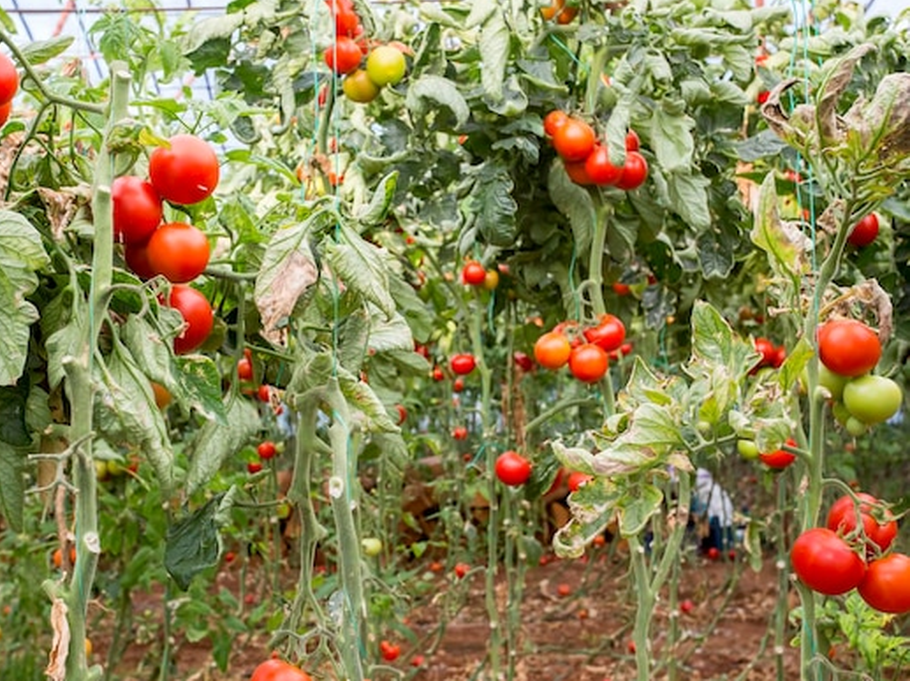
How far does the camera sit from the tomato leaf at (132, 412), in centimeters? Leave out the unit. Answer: 123.1
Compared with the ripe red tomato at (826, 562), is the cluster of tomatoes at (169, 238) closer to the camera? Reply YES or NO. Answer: YES
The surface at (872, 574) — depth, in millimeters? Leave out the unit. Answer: 1559
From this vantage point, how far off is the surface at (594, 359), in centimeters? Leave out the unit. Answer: 201.8
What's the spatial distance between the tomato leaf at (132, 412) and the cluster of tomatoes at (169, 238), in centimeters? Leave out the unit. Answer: 16.3
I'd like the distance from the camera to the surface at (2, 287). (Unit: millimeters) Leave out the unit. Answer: 1253
